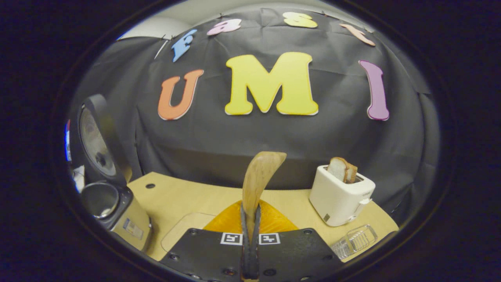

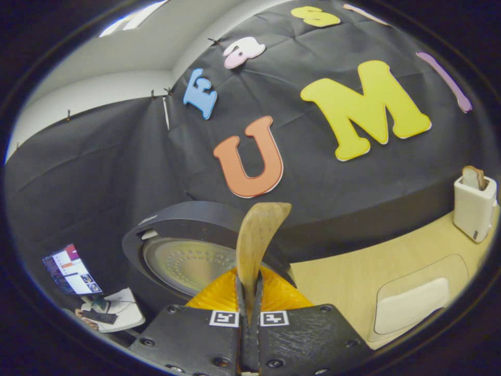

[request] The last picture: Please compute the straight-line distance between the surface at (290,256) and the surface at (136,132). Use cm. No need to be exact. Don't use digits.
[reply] one hundred seventeen centimetres
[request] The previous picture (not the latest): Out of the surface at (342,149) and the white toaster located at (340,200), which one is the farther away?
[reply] the surface at (342,149)
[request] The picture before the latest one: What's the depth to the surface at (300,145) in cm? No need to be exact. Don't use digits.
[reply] forty-four centimetres
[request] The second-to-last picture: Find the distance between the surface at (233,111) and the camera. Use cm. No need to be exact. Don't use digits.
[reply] forty-nine centimetres
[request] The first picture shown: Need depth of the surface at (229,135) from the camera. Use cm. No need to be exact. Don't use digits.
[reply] fifty-one centimetres
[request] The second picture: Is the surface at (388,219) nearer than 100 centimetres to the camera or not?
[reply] yep
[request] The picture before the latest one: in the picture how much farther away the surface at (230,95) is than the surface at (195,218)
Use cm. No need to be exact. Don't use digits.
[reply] fifteen centimetres
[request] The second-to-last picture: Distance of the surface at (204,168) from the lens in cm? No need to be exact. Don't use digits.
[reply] fifty-nine centimetres
